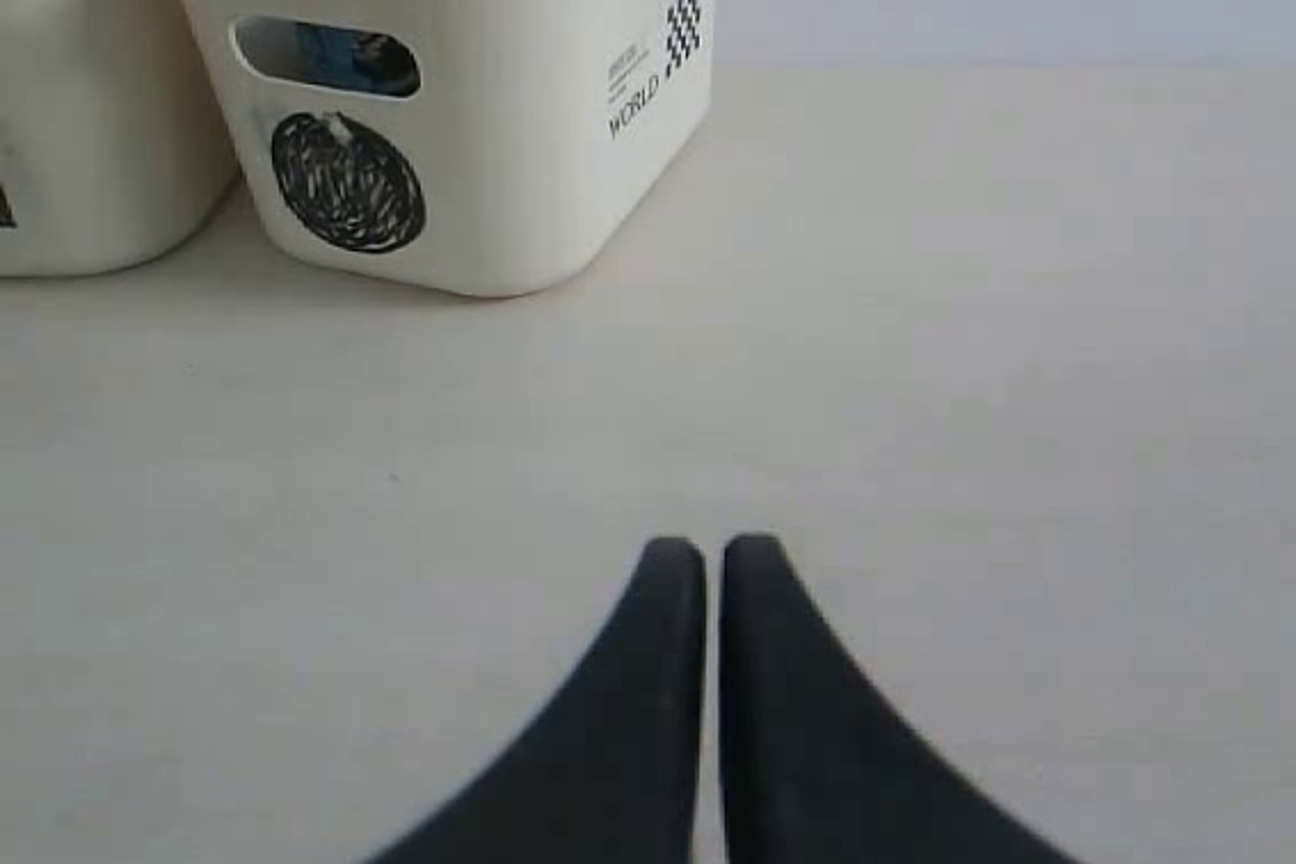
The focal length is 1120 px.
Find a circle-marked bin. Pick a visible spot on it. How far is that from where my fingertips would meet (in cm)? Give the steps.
Where the fingertips would meet: at (723, 612), depth ≈ 12.0 cm
Circle-marked bin: at (490, 184), depth ≈ 42.9 cm
Forward = object depth − fingertip depth = 42.9 − 12.0 = 30.9 cm
Right of the fingertips ≈ -9.0 cm
Down from the fingertips ≈ -8.1 cm
Distance = √(forward² + right² + down²) = √(30.9² + (-9.0)² + (-8.1)²) = 33.2 cm
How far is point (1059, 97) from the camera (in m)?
0.629
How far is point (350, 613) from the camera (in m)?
0.337
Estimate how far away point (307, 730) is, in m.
0.305
